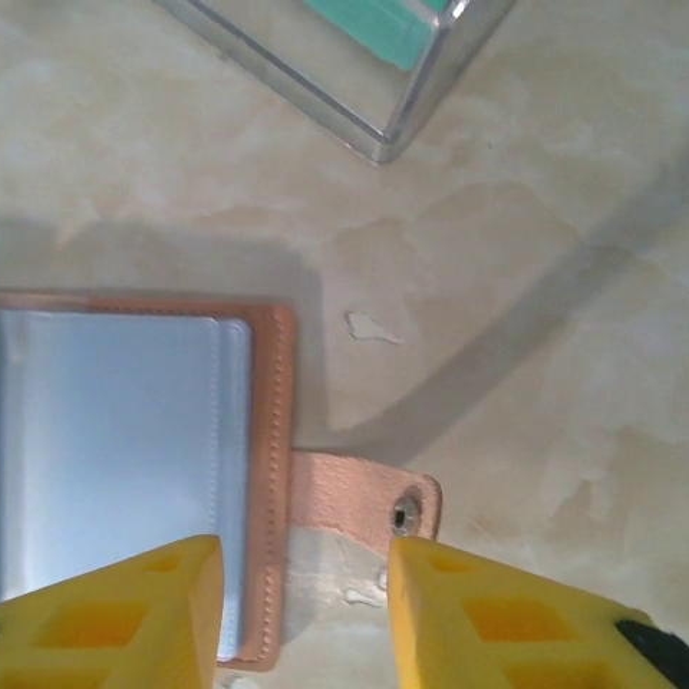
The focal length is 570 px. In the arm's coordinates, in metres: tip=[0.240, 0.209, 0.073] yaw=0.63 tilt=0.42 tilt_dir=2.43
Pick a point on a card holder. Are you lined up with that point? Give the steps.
Card holder: at (365, 501)
Where the gripper would land: (328, 468)
Error right in the picture ~ 0.010 m
Error up in the picture ~ -0.008 m
Picture right, in the arm's axes = (cos(yaw), sin(yaw)) = (cos(0.63), sin(0.63)) = (0.808, 0.589)
Picture up, in the arm's axes = (-sin(yaw), cos(yaw)) = (-0.589, 0.808)
Move = error right * picture right + error up * picture up = 0.010 * (0.808, 0.589) + (-0.008) * (-0.589, 0.808) = (0.013, -0.001) m
Target = tip + move = (0.240, 0.209) + (0.013, -0.001) = (0.253, 0.208) m
Length of the move = sqrt(0.013**2 + (-0.001)**2) = 0.013 m
Lined up (within 0.02 m)? 0.013 < 0.02, so yes
